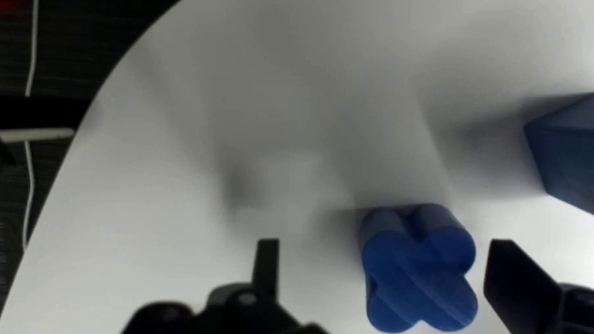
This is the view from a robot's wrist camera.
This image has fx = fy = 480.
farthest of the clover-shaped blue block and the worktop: the worktop
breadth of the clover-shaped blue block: 3.5 cm
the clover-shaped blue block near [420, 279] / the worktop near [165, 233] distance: 11.3 cm
